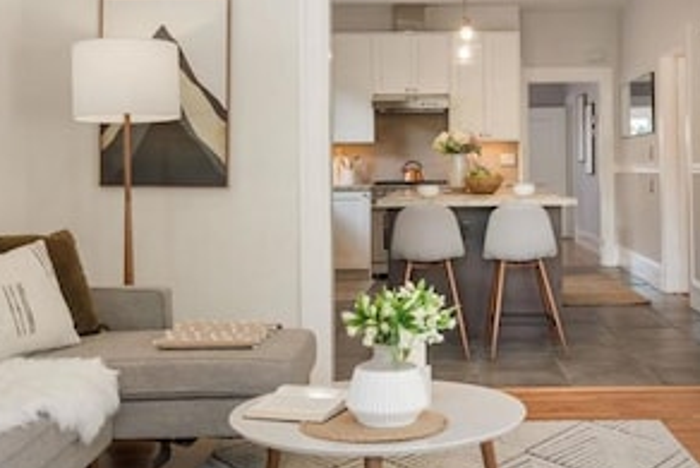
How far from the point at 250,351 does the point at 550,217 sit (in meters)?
3.03

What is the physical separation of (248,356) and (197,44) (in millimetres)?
1774

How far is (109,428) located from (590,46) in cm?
728

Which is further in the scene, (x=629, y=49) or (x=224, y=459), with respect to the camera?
(x=629, y=49)

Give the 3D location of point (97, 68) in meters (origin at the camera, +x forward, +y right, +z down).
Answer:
(3.87, -1.04, -0.69)

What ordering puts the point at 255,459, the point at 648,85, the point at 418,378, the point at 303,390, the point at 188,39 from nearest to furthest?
the point at 418,378 → the point at 303,390 → the point at 255,459 → the point at 188,39 → the point at 648,85

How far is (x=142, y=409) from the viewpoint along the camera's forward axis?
10.5 feet

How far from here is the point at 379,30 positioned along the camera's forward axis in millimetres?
8900

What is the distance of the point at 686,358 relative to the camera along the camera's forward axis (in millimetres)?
5014

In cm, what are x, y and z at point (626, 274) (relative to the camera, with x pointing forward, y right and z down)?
(847, 262, 39)

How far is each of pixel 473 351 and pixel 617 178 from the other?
470 cm

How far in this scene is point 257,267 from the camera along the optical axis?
4.45 m

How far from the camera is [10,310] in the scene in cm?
334

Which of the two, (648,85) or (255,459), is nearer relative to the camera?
(255,459)

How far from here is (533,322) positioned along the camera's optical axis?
6.06 meters

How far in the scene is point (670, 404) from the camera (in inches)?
162

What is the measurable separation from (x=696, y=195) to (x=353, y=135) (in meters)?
3.46

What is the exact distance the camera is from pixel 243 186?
4.43 m

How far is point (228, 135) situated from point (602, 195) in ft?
20.1

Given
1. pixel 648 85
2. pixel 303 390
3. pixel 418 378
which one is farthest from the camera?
pixel 648 85

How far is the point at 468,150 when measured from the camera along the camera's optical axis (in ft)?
21.4

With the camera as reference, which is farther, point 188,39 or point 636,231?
point 636,231

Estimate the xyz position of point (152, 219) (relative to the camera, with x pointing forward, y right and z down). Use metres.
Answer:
(4.49, -0.93, -0.08)
